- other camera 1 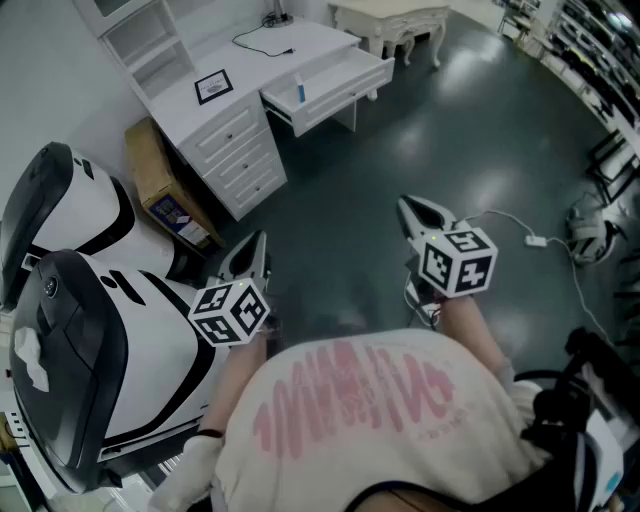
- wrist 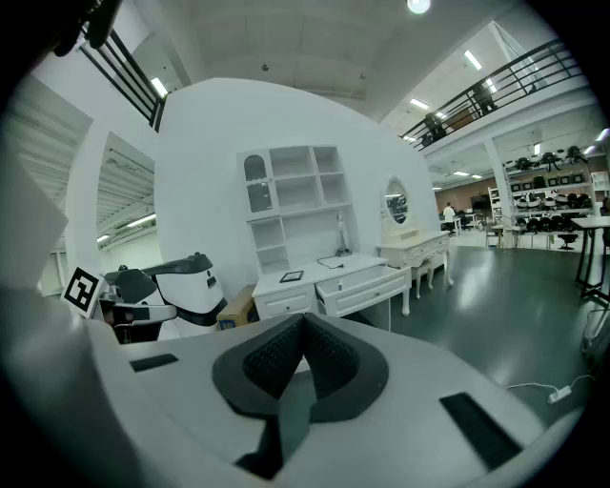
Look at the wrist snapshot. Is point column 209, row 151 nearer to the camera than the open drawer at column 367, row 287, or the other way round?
open drawer at column 367, row 287
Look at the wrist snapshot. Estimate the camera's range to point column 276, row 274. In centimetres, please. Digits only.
123.1
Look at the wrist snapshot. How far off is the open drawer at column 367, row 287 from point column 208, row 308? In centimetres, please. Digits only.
102.4
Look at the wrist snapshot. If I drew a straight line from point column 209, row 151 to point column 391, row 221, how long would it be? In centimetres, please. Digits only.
228.3
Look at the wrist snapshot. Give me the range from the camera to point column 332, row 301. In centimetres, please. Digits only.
69.3
